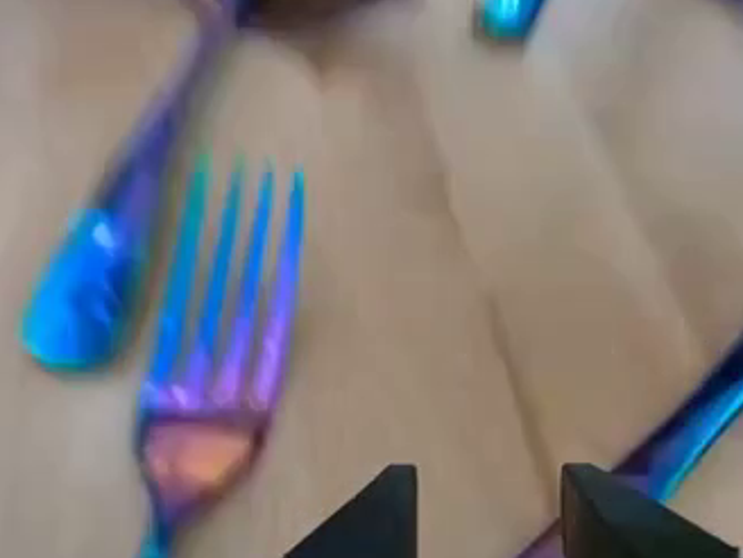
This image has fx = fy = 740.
**Question:** If someone looks at this photo as it is, which side, left or right, should they search for the fork at pixel (216, 296)?
**Answer:** left

**Question:** Trimming one side off the image so that the fork at pixel (216, 296) is cut out, which side goes, the left or right?
**Answer:** left

